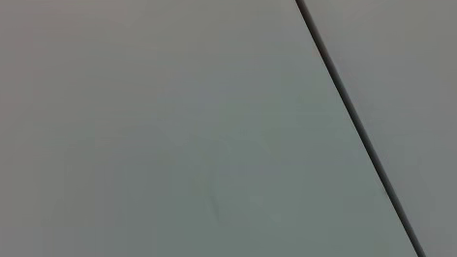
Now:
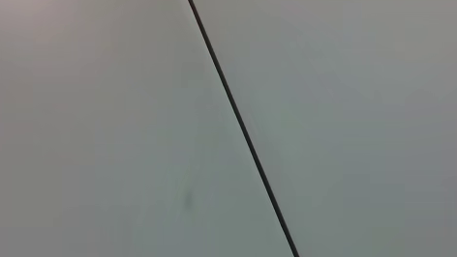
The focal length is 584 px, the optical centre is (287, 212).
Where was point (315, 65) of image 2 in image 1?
out of view
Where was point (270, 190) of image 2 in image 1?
out of view
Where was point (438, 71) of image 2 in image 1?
out of view
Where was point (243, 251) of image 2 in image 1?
out of view
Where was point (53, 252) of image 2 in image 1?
out of view
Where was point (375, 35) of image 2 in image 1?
out of view
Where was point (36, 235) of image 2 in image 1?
out of view
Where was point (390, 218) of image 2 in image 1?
out of view
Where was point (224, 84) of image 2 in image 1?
out of view
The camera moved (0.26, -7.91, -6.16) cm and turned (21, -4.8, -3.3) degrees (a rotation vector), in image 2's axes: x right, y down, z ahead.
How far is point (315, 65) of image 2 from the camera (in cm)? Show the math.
Match in image 1: out of view, so can't triangulate
Depth by eye: about 42.3 cm
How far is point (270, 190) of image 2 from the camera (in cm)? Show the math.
Match in image 1: out of view, so can't triangulate
Depth by eye: about 39.3 cm
